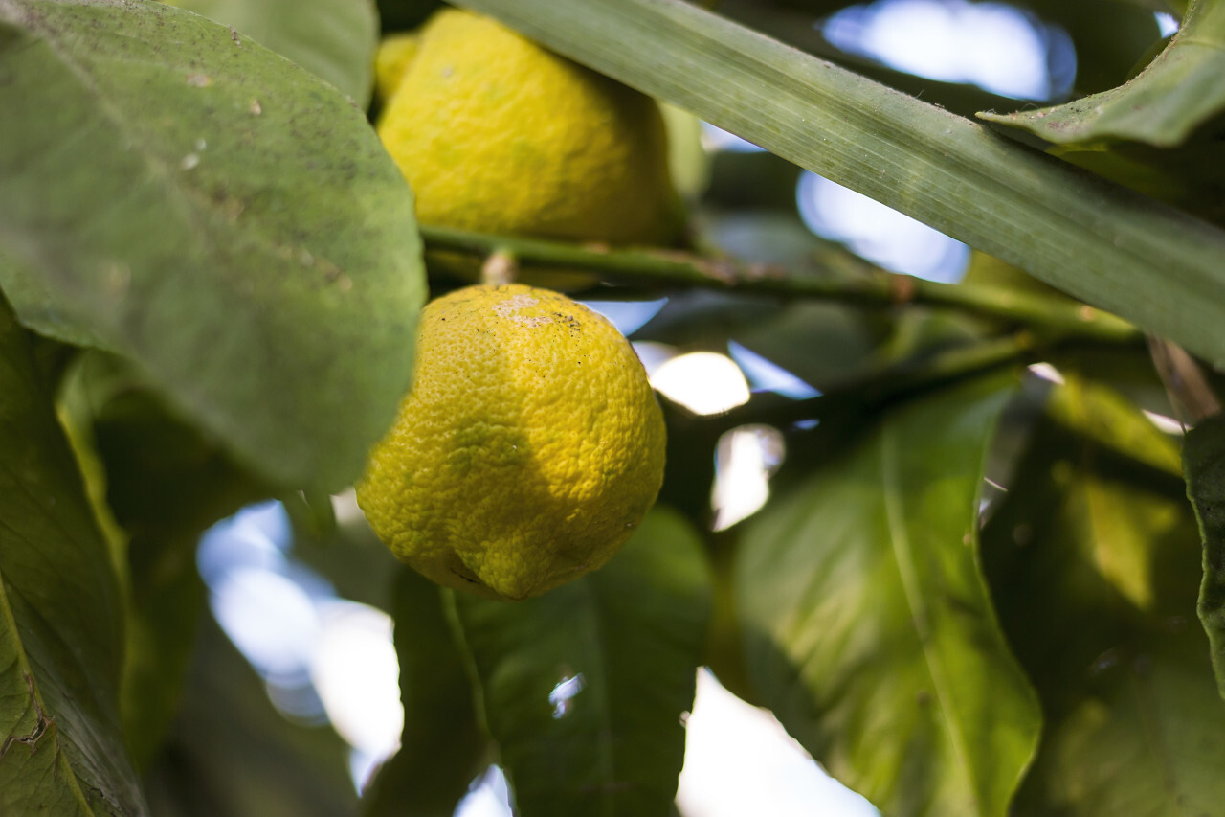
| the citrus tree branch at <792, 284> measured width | 0.005m |
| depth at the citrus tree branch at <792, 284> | 0.319m |
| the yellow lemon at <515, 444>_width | 0.059m |
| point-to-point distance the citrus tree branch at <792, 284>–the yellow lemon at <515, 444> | 0.114m |
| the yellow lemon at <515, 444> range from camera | 0.233m |
